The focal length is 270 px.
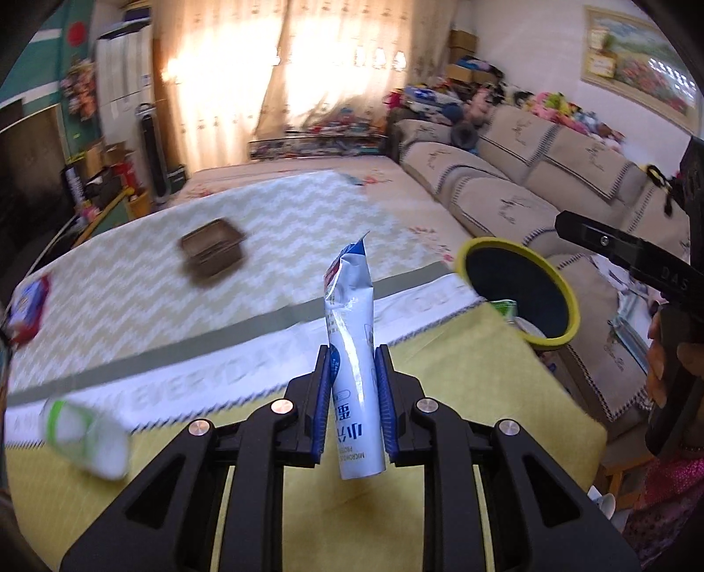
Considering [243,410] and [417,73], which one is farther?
[417,73]

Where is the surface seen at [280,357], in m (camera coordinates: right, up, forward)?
(-0.053, -0.052, 0.199)

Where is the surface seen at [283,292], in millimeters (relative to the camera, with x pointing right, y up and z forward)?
(-62, -3, 248)

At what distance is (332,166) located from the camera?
2.023 m

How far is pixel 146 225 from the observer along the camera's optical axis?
29.3cm

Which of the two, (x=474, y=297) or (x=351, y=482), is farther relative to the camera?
(x=474, y=297)

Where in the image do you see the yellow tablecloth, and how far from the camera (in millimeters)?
(462, 379), 193 millimeters

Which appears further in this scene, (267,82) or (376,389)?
(267,82)

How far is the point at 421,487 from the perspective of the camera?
134 millimetres

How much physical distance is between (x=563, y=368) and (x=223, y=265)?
116.4 cm

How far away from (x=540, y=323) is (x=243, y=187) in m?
0.566

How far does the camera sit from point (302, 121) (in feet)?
7.590

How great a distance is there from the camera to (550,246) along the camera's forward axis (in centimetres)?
89.3

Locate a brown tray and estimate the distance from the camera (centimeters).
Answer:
(214, 255), 24.8 centimeters

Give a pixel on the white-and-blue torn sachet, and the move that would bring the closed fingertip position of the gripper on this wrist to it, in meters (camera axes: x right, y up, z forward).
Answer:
(352, 348), offset (0.002, 0.010, -0.019)

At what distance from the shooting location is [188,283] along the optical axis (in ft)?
0.812

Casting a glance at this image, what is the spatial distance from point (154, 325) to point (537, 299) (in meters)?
0.590

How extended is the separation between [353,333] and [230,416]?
117mm

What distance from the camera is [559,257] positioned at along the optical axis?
2.747 feet

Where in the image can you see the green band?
(54, 420)

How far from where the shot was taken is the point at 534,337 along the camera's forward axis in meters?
0.281

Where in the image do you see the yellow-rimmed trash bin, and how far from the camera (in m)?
[568, 304], 0.349 m
